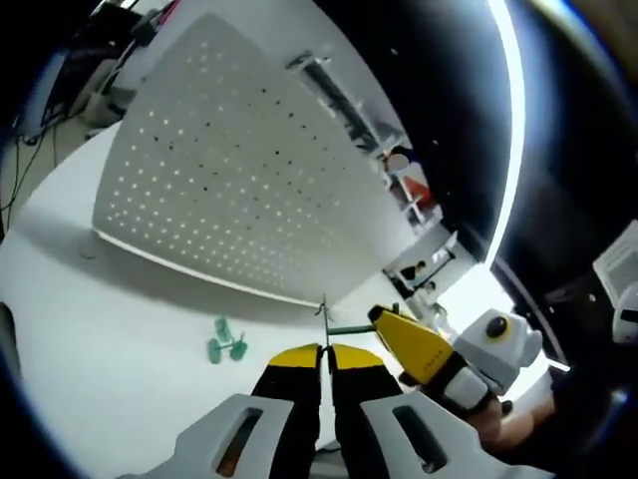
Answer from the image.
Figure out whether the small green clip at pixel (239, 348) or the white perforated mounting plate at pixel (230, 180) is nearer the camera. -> The white perforated mounting plate, by the look of it.
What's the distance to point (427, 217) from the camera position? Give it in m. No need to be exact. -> It's about 4.41 meters away.
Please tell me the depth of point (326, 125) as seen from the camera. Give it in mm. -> Estimated at 268 millimeters.
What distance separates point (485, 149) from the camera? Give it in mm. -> I'd estimate 1938 millimeters.
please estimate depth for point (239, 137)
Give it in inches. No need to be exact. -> Maybe 9 inches.
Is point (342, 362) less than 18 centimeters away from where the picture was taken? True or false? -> True.
